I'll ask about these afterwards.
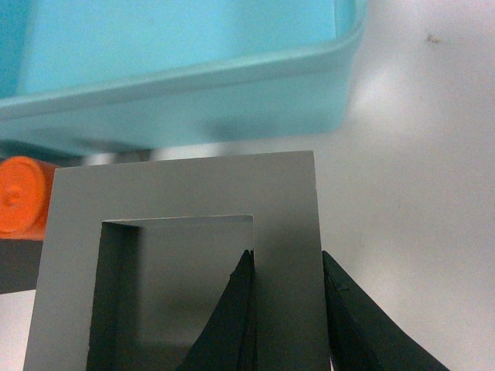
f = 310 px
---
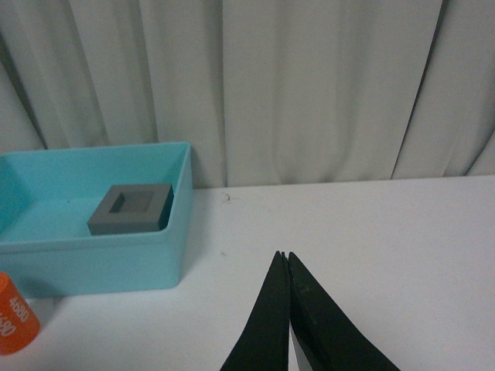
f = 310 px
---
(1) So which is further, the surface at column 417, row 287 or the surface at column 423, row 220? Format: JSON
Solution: {"result": "surface at column 423, row 220"}
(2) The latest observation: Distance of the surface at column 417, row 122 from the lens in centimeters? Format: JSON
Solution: {"result_cm": 52.2}
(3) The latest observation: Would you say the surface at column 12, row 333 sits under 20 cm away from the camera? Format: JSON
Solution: {"result": false}
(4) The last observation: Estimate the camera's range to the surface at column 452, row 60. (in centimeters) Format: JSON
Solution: {"result_cm": 45.6}
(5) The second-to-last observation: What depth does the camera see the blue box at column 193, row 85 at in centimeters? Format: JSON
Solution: {"result_cm": 13.8}
